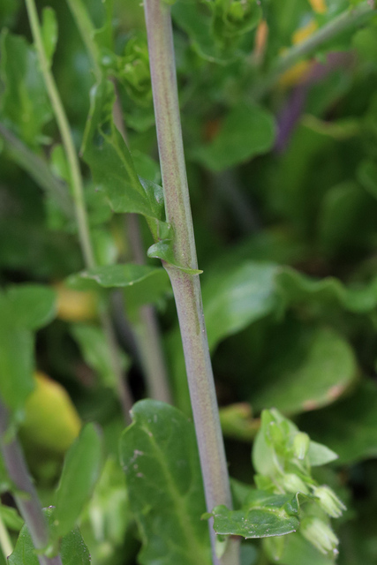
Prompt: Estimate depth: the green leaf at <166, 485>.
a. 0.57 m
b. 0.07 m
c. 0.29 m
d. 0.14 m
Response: c. 0.29 m

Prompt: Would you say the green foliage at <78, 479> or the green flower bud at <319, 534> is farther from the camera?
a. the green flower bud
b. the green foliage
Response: a. the green flower bud

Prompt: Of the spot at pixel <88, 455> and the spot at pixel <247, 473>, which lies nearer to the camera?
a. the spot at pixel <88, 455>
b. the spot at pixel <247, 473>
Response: a. the spot at pixel <88, 455>

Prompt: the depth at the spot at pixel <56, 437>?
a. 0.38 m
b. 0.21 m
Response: a. 0.38 m

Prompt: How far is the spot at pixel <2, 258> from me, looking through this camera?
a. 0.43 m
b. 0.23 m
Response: a. 0.43 m

